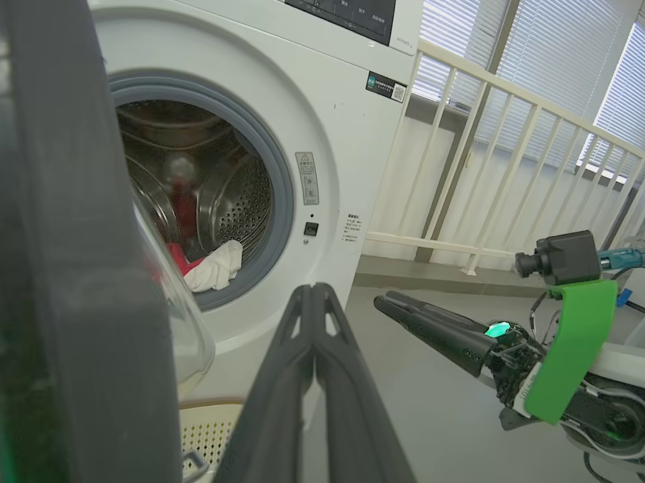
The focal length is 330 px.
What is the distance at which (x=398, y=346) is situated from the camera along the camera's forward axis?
1.085 meters

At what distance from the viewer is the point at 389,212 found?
150.7 centimetres

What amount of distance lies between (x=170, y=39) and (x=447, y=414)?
3.142ft

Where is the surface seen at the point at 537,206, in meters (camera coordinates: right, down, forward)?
(1.081, -0.174, 1.647)

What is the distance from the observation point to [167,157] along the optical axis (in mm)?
674

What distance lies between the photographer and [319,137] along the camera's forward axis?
45.2 cm

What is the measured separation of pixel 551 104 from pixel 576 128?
243 millimetres

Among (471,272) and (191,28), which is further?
(471,272)

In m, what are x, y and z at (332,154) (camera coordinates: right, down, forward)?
(0.013, -0.121, 0.456)

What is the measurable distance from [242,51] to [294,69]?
65 millimetres

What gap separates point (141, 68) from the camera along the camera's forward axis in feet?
1.176

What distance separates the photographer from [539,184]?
1591 mm

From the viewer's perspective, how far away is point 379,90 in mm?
448

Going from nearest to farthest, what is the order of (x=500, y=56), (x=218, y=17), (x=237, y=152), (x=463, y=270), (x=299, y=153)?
(x=218, y=17), (x=299, y=153), (x=237, y=152), (x=500, y=56), (x=463, y=270)

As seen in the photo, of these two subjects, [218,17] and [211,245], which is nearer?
[218,17]

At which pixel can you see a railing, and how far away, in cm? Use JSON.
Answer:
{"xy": [539, 104], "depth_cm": 135.3}

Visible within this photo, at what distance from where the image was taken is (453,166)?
141.6cm

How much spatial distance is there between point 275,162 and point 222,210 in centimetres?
35.5
